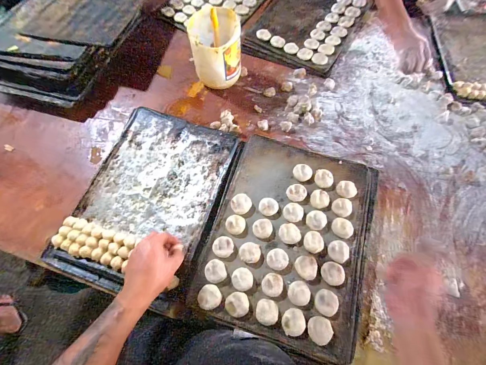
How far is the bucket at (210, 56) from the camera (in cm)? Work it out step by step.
Edge pixels: (213, 6), (213, 89)
Physical size ≈ 25.4 cm
Size in pixels = 89 − 6 = 83 px
Focal length ≈ 230 px
Distance from the camera = focal length × physical size / size in pixels = 230 × 25.4 / 83 = 70.4 cm
